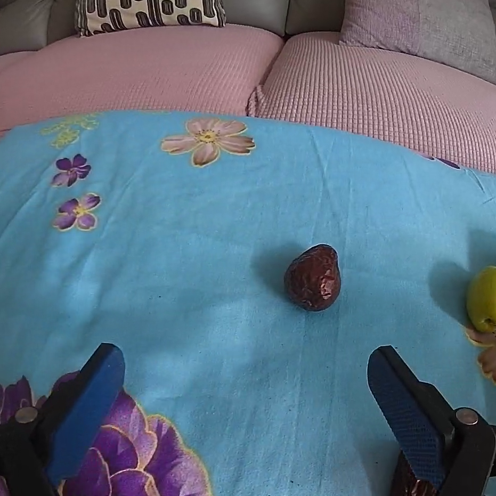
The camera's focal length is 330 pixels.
the dark wrinkled fruit at (312, 277) physical width - 1.3 in
